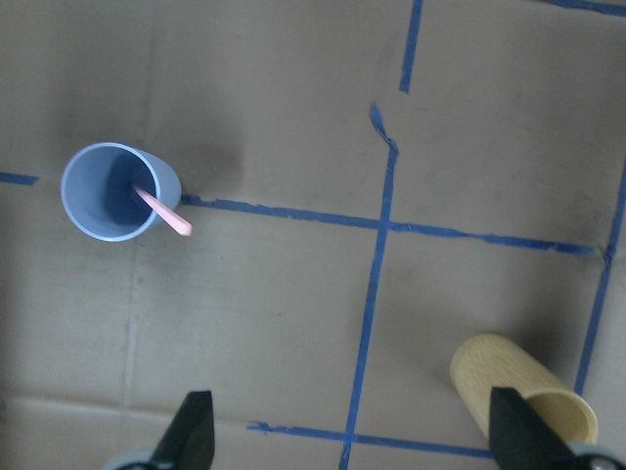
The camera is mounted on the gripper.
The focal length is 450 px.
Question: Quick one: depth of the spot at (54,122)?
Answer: The spot at (54,122) has a depth from the camera of 0.456 m.

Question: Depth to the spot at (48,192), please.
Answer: The spot at (48,192) has a depth from the camera of 0.466 m.

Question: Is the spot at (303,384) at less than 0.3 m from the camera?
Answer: No.

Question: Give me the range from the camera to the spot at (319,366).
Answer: The z-distance from the camera to the spot at (319,366) is 0.486 m.

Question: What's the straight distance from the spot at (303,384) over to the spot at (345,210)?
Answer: In the real scene, the spot at (303,384) and the spot at (345,210) are separated by 0.194 m, point to point.

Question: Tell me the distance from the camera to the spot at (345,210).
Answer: The camera's distance to the spot at (345,210) comes out to 0.464 m.

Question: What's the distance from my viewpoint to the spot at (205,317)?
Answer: The camera's distance to the spot at (205,317) comes out to 0.481 m.

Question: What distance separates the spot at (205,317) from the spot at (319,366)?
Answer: Measured in 3D, the distance from the spot at (205,317) to the spot at (319,366) is 0.132 m.

